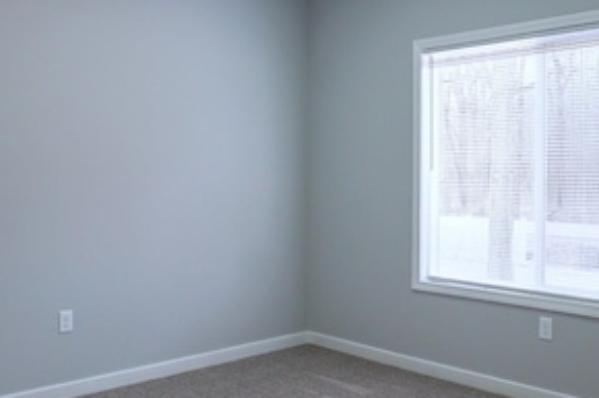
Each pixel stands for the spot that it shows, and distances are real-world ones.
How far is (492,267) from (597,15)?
1525 mm

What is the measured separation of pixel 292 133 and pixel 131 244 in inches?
58.3

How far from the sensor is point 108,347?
4153mm

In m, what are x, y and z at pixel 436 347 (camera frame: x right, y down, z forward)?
(0.84, 0.91, 4.39)

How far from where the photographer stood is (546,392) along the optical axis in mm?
3846

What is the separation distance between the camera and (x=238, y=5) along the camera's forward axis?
4727mm

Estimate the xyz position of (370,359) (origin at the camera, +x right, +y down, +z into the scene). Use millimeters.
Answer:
(474, 1064, 4751)

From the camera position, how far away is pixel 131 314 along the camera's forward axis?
4241mm

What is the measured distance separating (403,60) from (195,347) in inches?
89.3

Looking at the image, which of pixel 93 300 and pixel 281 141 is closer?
pixel 93 300

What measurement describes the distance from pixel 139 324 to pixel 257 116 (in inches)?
62.3

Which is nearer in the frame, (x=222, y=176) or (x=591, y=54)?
(x=591, y=54)

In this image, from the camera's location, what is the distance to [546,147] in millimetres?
3899

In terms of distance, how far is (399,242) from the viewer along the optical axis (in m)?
4.59

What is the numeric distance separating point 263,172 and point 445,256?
137 centimetres

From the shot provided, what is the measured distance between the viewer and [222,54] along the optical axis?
4642mm

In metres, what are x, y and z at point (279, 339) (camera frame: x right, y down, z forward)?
(-0.14, 0.98, 5.04)

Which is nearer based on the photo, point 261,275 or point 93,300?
point 93,300

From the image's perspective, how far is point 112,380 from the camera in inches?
163

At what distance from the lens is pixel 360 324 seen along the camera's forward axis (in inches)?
191

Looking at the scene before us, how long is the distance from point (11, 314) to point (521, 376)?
2.77 meters
